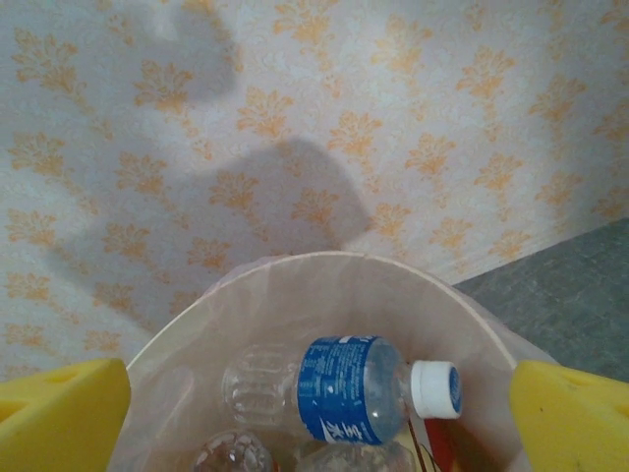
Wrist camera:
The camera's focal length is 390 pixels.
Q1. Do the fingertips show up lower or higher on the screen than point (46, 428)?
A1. Higher

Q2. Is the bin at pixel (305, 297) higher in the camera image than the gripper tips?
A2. Yes

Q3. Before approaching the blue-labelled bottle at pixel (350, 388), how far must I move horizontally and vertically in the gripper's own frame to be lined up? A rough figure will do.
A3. 2cm right, 10cm down

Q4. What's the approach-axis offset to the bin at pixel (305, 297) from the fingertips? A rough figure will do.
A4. Approx. 17cm

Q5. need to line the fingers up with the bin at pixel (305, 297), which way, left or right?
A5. Left

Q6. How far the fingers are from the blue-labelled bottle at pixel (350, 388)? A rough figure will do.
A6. Approx. 14cm

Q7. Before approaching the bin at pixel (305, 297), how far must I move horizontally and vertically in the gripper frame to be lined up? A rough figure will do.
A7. 1cm left, 10cm down

